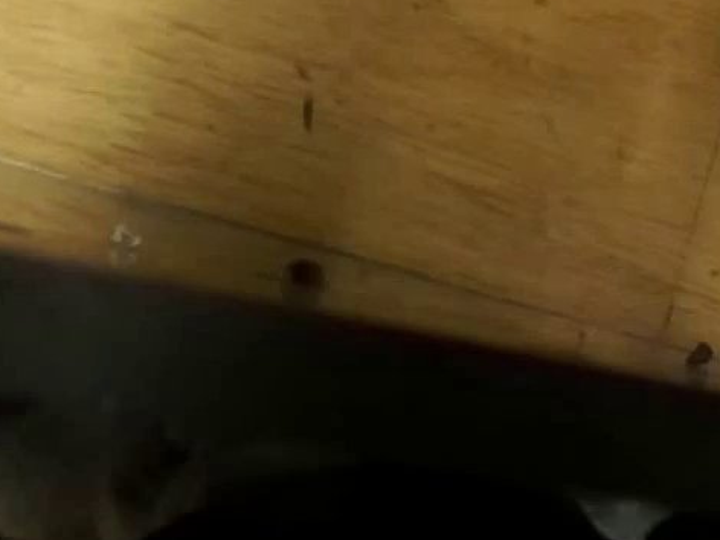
Distance of the spot at (595, 331) from the lens?
Its depth is about 24.6 cm.
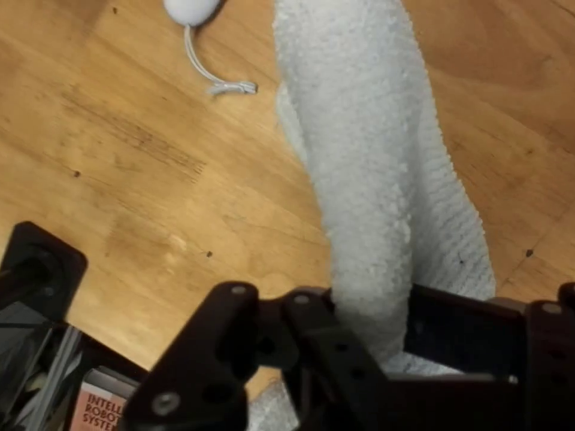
Distance of the spot at (419, 340) from the lens?
Its depth is about 13.7 cm.
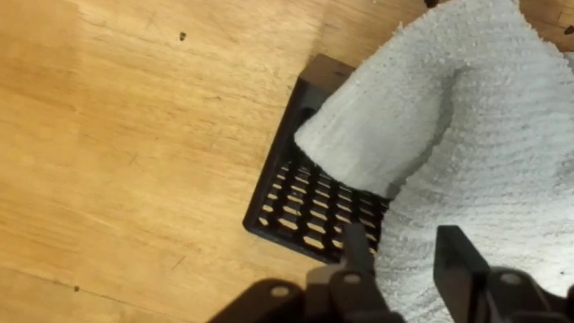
Distance of the spot at (402, 107) from the lens?
Its depth is about 19.8 cm.
